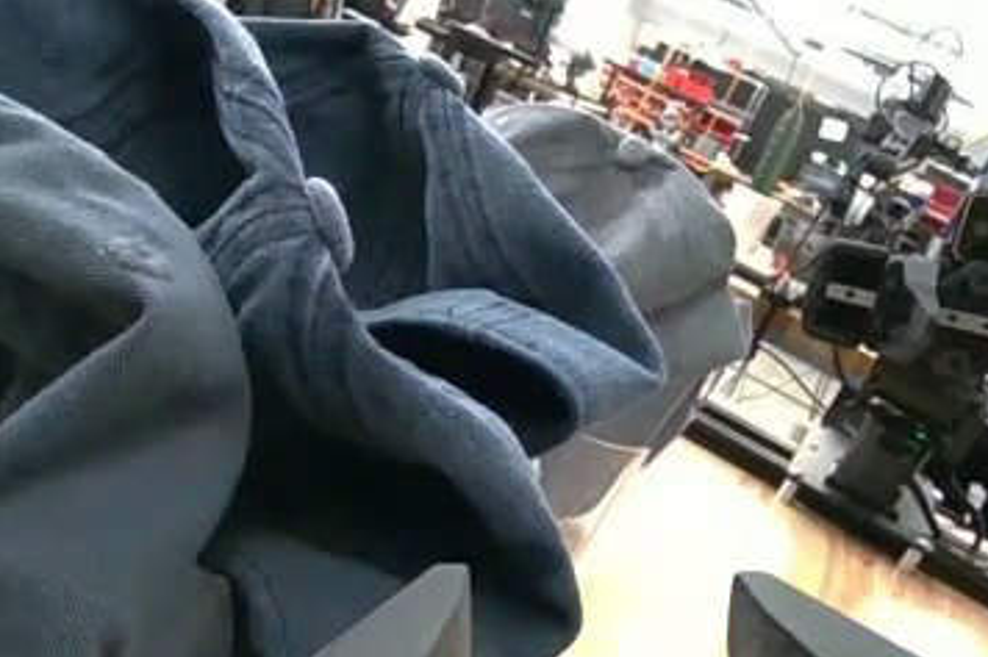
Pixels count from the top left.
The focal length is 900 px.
> How far forward along the approach axis does the denim at 101,386 sit relative to the gripper's fingertips?
2.3cm.
> Q: in the gripper frame, how should the end effector translate to align with the denim at 101,386?
7.0cm left and 2.3cm up.
